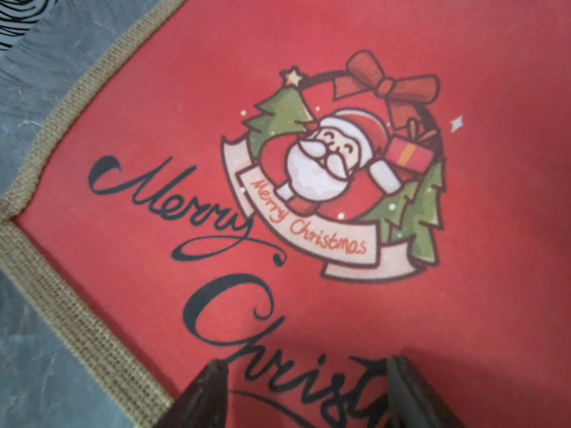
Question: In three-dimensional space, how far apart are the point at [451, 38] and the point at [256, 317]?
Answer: 0.141 m.

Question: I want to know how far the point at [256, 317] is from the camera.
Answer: 0.113 m.

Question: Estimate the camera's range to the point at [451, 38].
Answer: 0.116 m.

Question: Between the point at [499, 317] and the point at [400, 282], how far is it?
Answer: 0.033 m.

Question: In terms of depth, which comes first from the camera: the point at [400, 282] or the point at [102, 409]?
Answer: The point at [400, 282].

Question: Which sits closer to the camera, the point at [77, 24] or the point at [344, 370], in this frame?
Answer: The point at [344, 370].

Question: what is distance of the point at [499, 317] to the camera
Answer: 0.085 m.

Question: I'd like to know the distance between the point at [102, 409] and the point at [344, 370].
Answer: 0.129 m.

